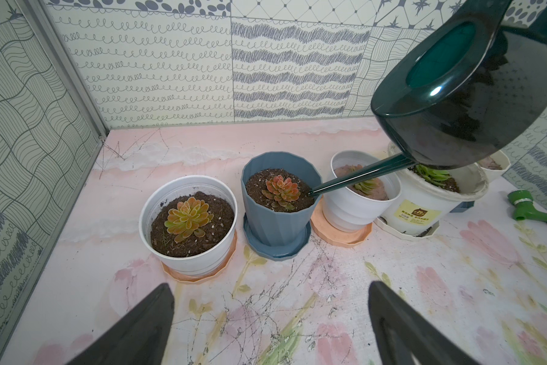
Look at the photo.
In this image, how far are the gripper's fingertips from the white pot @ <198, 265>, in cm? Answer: About 20.7 centimeters.
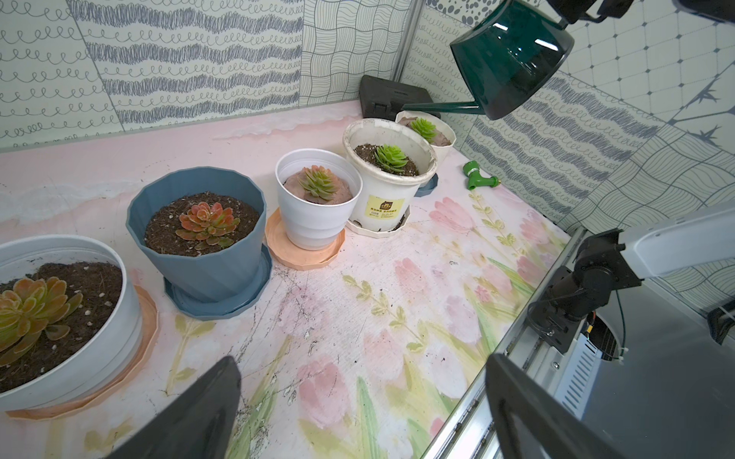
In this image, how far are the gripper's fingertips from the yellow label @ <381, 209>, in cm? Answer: About 36.3 centimeters.
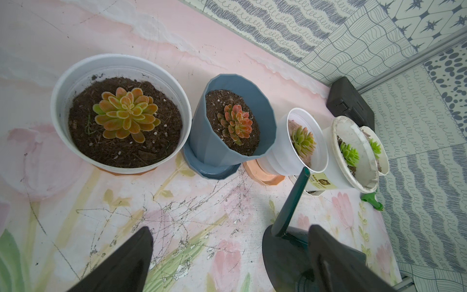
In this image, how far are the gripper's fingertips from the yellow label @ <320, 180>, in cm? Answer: About 36.5 centimeters.
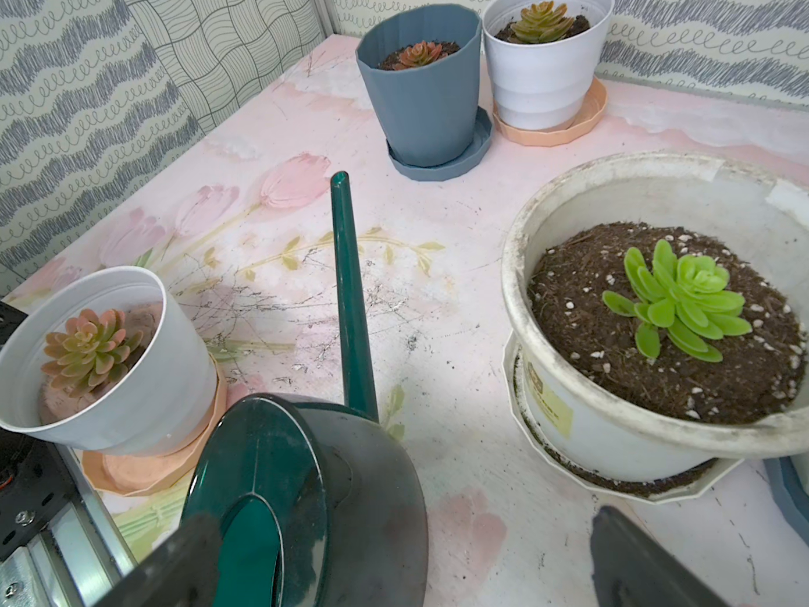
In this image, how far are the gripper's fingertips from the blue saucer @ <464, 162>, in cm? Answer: About 43.3 centimeters.
